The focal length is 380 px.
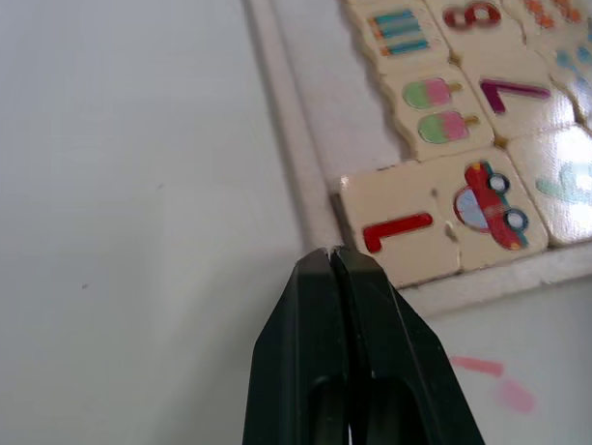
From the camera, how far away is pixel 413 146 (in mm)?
122

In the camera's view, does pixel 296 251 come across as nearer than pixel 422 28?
Yes

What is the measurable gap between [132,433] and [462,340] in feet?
0.29

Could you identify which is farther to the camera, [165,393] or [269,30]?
[269,30]

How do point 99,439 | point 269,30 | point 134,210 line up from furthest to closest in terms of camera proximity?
point 269,30 > point 134,210 > point 99,439

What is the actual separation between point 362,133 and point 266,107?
0.113ft

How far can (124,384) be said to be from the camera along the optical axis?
100 mm

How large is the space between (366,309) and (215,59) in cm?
11.4

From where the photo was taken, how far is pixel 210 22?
0.15 meters

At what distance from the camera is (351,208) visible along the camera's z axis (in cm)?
11.4

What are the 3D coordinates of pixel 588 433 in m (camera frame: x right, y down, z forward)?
(0.072, 0.052, 0.093)

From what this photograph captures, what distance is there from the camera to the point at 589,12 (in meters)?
0.14

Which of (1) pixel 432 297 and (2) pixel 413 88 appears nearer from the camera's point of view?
(1) pixel 432 297

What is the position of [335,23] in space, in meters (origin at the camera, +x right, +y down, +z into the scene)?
(0.015, -0.076, 0.144)

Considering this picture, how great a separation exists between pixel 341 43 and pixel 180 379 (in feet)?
0.41

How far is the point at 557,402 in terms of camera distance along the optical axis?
0.314 ft

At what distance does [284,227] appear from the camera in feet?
0.38

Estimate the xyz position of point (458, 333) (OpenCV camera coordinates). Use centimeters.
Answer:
(4.4, 3.0, 10.2)

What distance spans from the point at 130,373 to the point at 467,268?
97 millimetres

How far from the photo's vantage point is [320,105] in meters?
0.13

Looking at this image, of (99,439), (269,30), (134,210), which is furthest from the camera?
(269,30)

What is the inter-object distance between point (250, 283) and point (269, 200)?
2.7 cm

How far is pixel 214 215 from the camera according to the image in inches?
4.64
